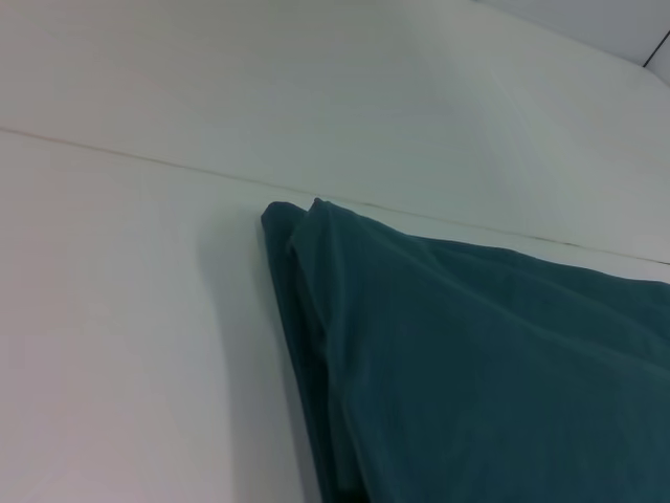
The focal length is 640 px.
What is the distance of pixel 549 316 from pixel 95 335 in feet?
0.88

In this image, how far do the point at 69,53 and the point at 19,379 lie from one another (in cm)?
24.7

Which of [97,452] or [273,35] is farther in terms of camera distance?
[273,35]

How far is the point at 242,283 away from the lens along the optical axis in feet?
1.02

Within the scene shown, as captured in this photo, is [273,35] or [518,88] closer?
[273,35]

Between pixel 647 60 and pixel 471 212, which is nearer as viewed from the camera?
pixel 471 212

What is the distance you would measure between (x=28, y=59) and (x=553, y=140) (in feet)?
1.59

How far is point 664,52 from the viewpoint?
43.15 inches

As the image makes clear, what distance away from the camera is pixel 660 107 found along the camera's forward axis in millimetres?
948

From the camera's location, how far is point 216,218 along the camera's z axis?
340 mm

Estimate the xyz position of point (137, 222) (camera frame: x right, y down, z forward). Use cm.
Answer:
(-9.3, -1.6, 31.2)

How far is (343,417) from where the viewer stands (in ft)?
0.83

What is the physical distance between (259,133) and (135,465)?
0.26 m

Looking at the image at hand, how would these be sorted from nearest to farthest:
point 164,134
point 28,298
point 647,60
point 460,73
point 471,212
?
1. point 28,298
2. point 164,134
3. point 471,212
4. point 460,73
5. point 647,60

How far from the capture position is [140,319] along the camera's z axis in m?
0.27

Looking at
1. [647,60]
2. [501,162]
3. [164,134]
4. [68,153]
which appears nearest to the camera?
[68,153]

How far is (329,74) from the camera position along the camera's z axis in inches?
21.35

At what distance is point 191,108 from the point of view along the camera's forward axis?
41.1cm

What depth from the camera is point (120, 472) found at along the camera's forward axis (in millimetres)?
217

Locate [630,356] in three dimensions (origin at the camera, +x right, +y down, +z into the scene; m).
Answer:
(0.187, 0.062, 0.399)

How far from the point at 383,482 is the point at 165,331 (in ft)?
0.36

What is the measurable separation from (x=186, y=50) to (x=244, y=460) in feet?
1.08

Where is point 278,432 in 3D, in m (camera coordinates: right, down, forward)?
(-0.020, 0.070, 0.255)
